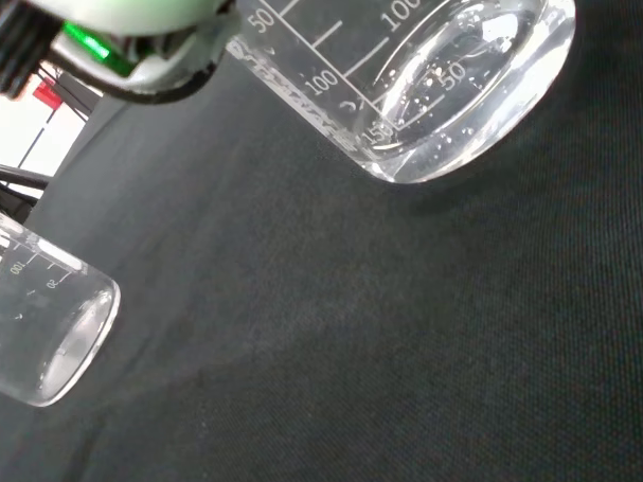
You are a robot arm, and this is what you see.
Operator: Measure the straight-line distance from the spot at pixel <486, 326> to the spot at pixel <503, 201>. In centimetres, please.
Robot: 2.9 cm
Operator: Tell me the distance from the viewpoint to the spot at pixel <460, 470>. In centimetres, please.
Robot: 10.1 cm
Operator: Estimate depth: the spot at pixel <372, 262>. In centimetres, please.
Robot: 15.1 cm
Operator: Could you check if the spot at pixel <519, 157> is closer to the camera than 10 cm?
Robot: no
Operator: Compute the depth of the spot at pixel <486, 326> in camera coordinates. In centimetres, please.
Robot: 11.3 cm
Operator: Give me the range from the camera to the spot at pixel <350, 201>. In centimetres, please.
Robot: 17.7 cm
